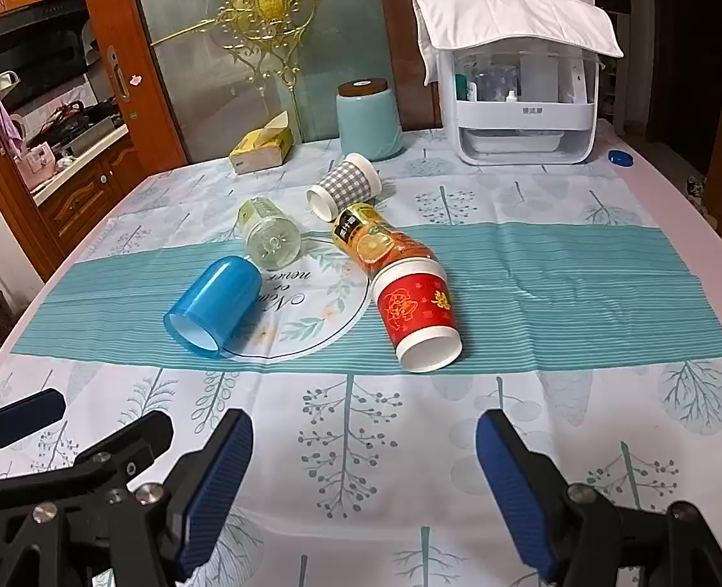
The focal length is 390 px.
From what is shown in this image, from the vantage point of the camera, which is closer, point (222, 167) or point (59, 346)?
point (59, 346)

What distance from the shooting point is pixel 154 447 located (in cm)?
13.6

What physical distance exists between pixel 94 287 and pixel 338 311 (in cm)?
42.7

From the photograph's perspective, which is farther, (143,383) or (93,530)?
(143,383)

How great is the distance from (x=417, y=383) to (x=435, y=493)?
9.8cm

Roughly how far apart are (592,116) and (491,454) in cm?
61.7

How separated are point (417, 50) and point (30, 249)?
143.3 centimetres

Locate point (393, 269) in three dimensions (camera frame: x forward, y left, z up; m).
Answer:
(0.332, -0.028, 0.020)

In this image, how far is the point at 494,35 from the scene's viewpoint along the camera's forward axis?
1.383 ft

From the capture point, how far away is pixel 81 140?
1370 millimetres

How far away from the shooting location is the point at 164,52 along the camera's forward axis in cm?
68.2

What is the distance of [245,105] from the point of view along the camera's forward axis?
0.790 m

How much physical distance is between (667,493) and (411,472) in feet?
0.675

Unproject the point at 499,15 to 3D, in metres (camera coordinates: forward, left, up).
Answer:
(0.418, -0.191, 0.390)

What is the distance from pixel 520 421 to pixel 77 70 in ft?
9.032

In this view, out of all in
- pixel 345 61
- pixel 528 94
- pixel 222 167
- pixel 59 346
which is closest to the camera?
pixel 59 346

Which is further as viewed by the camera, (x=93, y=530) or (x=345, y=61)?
(x=345, y=61)

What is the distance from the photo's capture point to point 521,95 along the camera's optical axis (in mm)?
520

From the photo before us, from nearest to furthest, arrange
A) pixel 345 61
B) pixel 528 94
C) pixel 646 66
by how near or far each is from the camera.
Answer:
pixel 528 94
pixel 345 61
pixel 646 66

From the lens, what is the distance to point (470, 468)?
25.5 centimetres

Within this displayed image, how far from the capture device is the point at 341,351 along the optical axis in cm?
35.6

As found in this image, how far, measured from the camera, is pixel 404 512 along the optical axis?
0.783 ft

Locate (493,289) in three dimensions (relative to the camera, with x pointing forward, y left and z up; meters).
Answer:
(0.386, -0.136, 0.005)
